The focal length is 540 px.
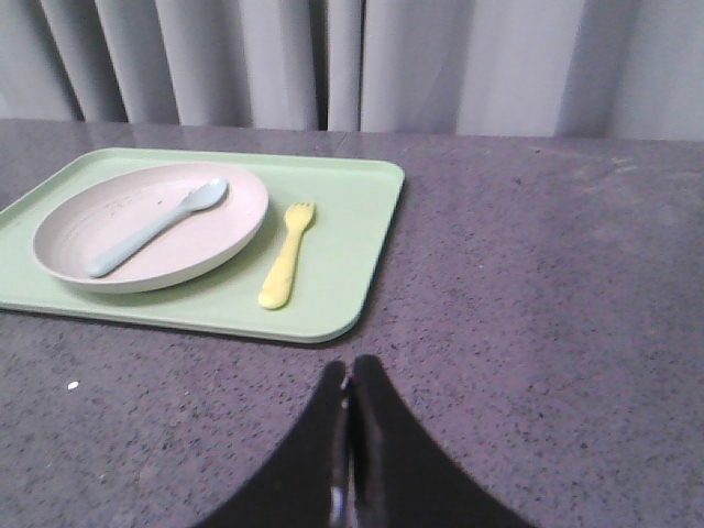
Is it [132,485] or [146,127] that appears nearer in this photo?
[132,485]

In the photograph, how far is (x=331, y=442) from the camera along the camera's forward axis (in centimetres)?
8.0

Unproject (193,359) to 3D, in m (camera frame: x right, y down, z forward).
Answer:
(-0.106, 0.073, 0.370)

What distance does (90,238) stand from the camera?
0.493 meters

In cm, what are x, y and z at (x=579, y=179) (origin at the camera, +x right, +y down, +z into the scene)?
(22.9, -7.1, 54.3)

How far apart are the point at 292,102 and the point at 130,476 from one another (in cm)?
49.9

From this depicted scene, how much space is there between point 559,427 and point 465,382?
58 mm

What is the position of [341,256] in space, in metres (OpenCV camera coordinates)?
(-0.006, 0.005, 0.453)

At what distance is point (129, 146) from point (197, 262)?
1.113ft

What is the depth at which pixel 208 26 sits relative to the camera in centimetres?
67.7

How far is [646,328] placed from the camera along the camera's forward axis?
1.206 ft

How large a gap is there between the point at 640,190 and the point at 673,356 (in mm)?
223

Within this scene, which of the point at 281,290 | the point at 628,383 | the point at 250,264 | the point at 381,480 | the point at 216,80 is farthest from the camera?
the point at 216,80

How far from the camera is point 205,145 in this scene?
66.7 cm

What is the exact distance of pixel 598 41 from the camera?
57.9cm

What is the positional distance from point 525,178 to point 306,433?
514mm

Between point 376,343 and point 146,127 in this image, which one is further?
point 146,127

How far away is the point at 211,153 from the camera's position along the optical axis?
0.614m

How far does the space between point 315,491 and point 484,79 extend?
0.630 meters

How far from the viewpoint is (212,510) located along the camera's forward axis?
0.918ft

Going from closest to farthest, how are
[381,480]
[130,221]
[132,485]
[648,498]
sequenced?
[381,480], [648,498], [132,485], [130,221]

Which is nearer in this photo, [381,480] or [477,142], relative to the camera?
[381,480]

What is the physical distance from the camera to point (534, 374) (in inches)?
13.40
